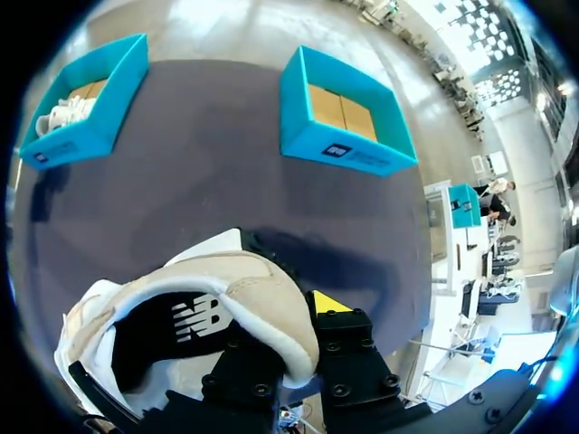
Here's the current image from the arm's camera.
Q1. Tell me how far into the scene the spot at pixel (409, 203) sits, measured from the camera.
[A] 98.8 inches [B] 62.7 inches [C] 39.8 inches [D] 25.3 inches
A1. D

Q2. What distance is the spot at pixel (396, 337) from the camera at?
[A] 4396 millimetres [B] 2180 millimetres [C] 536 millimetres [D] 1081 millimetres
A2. C

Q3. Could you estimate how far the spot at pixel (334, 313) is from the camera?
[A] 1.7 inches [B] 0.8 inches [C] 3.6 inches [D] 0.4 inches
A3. C

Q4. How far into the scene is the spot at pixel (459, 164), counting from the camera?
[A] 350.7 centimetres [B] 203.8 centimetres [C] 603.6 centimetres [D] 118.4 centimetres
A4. A

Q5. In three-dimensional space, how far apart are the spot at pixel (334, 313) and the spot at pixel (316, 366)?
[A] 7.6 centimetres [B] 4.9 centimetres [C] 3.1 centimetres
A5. C

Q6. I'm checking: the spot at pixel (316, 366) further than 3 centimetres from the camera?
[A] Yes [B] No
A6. A

